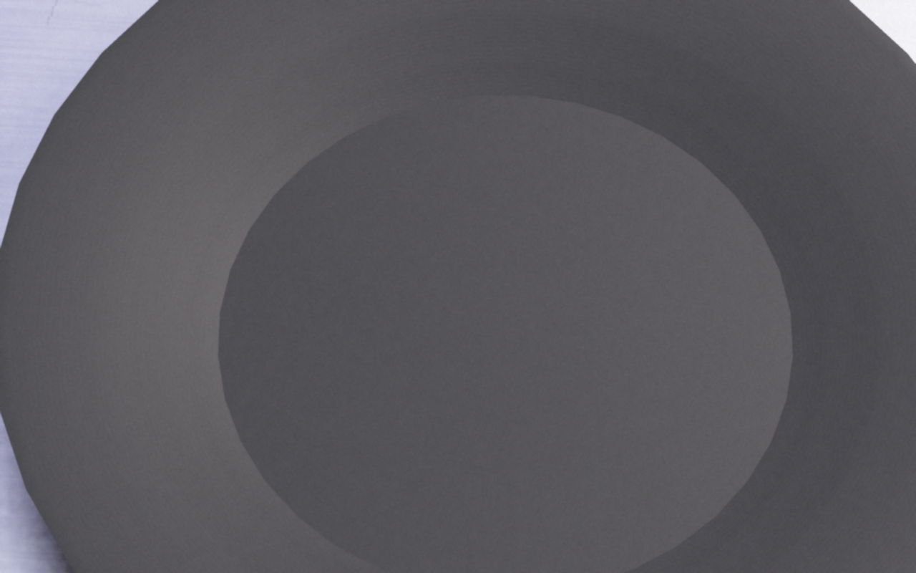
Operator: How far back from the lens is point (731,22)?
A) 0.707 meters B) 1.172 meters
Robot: A
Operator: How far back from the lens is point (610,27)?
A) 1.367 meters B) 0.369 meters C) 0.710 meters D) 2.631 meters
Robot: C
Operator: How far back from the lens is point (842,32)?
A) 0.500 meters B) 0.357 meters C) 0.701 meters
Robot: C
